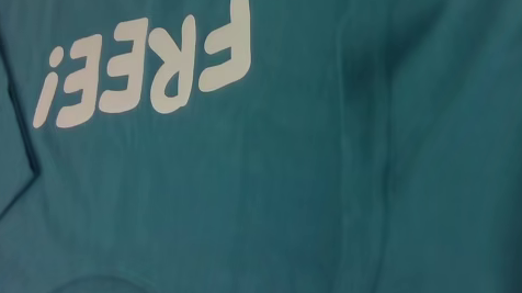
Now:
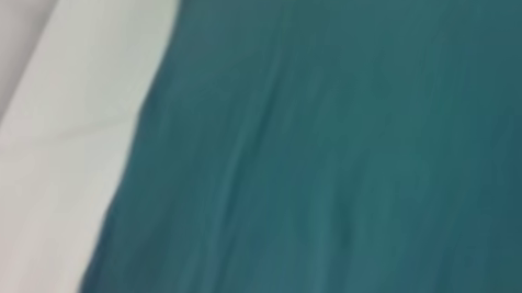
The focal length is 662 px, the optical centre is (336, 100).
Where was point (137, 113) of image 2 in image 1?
out of view
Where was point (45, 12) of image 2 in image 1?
out of view
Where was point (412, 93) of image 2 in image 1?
out of view
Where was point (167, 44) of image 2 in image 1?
out of view
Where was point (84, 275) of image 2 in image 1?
out of view
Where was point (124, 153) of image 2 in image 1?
out of view
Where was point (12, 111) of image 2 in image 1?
out of view
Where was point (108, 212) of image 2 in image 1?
out of view
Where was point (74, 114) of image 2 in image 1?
out of view
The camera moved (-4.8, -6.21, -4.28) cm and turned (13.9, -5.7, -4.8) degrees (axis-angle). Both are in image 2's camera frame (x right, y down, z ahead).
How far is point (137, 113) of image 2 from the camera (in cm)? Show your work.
Same point in image 1: out of view, so can't triangulate
Depth ≈ 65.8 cm
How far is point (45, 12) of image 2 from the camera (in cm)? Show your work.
Same point in image 1: out of view, so can't triangulate
Depth ≈ 99.0 cm
